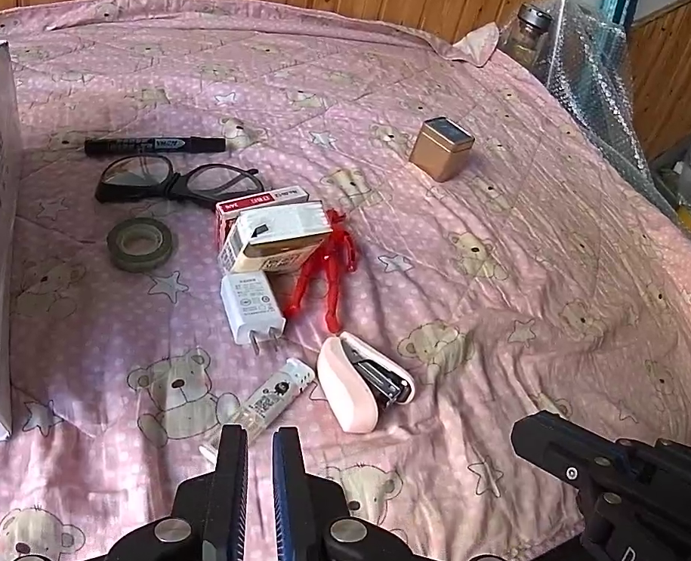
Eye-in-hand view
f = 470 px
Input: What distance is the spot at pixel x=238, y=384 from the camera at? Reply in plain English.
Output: The spot at pixel x=238, y=384 sits 10.2 in from the camera.
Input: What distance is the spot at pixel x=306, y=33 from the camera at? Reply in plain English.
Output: The spot at pixel x=306, y=33 sits 28.7 in from the camera.
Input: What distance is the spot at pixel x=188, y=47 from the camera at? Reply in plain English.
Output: The spot at pixel x=188, y=47 sits 23.2 in from the camera.
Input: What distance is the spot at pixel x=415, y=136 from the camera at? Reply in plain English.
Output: The spot at pixel x=415, y=136 sits 21.3 in from the camera.
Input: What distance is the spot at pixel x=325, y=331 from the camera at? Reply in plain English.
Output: The spot at pixel x=325, y=331 sits 12.0 in from the camera.
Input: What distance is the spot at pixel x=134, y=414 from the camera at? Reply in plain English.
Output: The spot at pixel x=134, y=414 sits 8.7 in from the camera.
